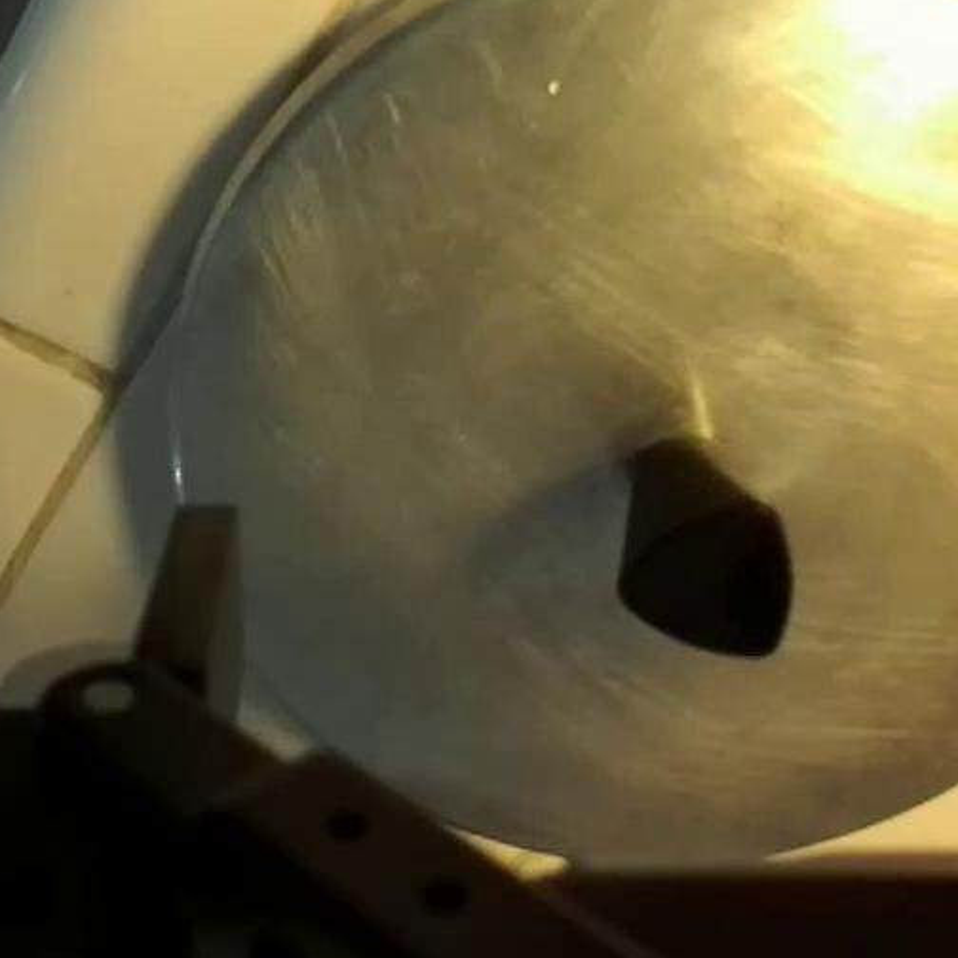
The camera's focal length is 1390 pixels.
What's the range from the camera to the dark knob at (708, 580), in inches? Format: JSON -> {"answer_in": 6.9}
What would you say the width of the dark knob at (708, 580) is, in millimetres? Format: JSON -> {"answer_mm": 21}
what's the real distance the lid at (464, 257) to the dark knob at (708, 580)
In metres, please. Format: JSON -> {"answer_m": 0.056}
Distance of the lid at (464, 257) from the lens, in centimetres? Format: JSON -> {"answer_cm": 19.7}
